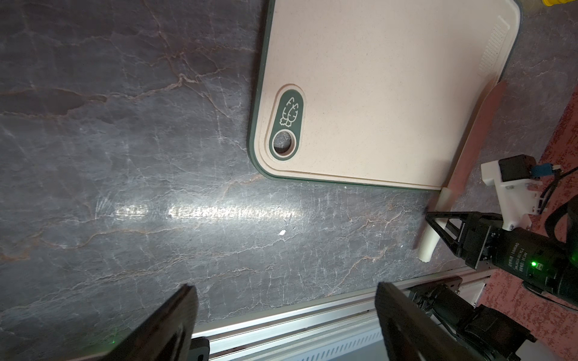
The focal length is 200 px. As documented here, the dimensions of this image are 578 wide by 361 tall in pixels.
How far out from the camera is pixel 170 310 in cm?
7.6

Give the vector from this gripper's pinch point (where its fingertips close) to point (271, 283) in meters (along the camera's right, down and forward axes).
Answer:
(-0.020, 0.079, 0.171)

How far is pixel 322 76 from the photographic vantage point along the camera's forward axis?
20.4cm

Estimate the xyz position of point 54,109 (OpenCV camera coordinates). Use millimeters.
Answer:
(-161, -45, 139)

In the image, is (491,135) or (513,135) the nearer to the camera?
(491,135)

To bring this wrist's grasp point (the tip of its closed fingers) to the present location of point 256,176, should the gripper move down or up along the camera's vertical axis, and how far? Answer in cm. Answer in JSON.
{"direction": "up", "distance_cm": 5.3}

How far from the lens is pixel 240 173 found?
0.206 m

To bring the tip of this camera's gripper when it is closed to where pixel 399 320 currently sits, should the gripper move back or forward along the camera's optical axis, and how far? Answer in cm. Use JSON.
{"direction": "back", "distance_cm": 1.9}

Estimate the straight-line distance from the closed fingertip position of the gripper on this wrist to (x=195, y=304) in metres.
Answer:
0.044

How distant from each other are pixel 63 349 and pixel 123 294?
0.219 ft

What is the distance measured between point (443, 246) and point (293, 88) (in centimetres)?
47.0

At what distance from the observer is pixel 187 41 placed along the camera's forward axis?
0.519 feet

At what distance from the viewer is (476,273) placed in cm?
56.5

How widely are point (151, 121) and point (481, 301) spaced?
960 mm

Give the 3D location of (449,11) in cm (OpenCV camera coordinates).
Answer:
(20.1, -19.3, 24.9)

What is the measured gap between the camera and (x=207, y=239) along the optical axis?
212 mm

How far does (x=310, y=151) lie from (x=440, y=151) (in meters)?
0.243

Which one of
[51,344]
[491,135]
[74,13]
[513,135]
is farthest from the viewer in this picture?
[513,135]

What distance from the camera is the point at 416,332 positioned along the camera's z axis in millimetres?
67

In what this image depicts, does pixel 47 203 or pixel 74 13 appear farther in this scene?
pixel 47 203

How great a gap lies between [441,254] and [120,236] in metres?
0.570

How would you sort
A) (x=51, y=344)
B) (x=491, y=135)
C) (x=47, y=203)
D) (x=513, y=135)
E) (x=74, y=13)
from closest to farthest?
(x=74, y=13) < (x=47, y=203) < (x=51, y=344) < (x=491, y=135) < (x=513, y=135)

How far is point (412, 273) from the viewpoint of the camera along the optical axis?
416 mm

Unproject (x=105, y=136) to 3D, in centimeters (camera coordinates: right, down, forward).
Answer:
(-13.9, -3.1, 15.5)

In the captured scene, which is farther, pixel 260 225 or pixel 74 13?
pixel 260 225

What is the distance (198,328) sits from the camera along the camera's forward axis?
0.784 ft

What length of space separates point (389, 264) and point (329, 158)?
255 millimetres
